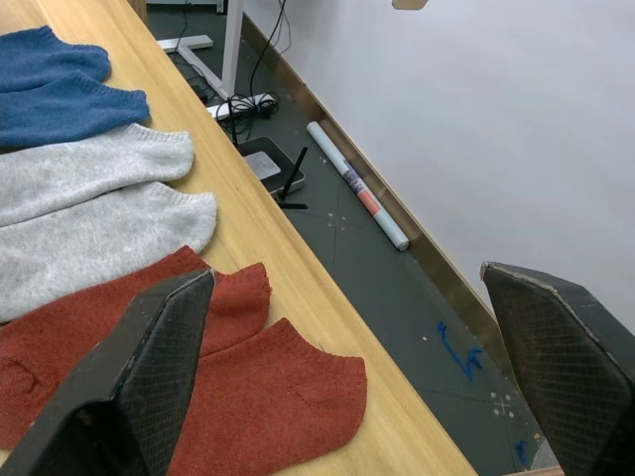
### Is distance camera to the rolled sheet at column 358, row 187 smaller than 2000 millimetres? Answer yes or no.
Yes.

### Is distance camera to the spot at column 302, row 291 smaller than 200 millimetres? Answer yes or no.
No.

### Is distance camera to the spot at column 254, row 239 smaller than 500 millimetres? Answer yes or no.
Yes.

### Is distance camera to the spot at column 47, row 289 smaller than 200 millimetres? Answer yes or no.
No.

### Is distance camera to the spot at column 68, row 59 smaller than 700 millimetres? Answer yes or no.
Yes.

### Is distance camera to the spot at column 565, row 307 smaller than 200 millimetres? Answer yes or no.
Yes.

